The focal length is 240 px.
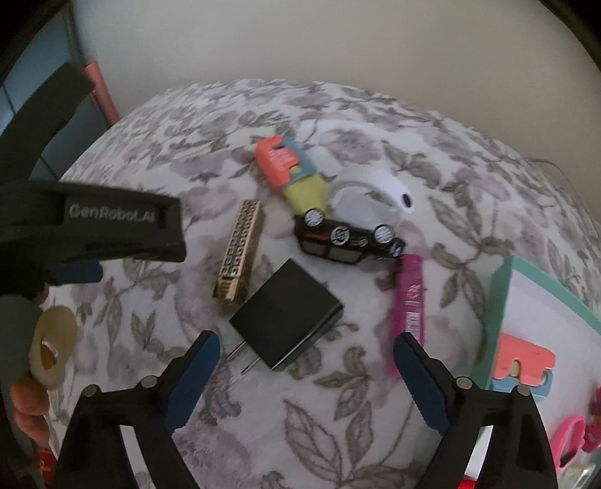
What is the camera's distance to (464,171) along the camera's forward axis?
203 millimetres

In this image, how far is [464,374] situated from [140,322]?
0.24 metres

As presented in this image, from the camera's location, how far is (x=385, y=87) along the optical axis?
0.33 m

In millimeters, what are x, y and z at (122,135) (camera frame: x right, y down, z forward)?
(-414, -267, 394)

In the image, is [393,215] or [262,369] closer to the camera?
[262,369]

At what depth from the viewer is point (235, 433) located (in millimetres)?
104

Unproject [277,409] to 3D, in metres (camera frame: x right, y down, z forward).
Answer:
(-0.014, 0.094, 0.112)

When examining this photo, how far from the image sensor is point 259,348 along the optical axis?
110mm

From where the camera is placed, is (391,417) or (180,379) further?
(391,417)

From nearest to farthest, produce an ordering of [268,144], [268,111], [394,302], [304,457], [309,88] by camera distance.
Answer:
[304,457], [394,302], [268,144], [268,111], [309,88]

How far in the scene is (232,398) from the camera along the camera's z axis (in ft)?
0.38

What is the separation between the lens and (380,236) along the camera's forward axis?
0.13 m

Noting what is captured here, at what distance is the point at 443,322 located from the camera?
5.06 inches

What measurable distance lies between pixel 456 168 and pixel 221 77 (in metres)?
0.58

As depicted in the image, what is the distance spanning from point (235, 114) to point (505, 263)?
1.239ft

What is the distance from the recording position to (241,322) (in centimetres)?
11.8

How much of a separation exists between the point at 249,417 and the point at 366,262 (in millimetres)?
126

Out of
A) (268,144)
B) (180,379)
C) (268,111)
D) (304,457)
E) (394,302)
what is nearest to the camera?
(180,379)

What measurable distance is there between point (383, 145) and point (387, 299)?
168mm

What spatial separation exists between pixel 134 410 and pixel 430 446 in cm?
15.2

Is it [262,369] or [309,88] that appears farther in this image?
[309,88]

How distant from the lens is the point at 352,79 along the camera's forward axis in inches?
13.81

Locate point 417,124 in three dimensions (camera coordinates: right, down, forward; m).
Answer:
(0.153, -0.164, 0.259)
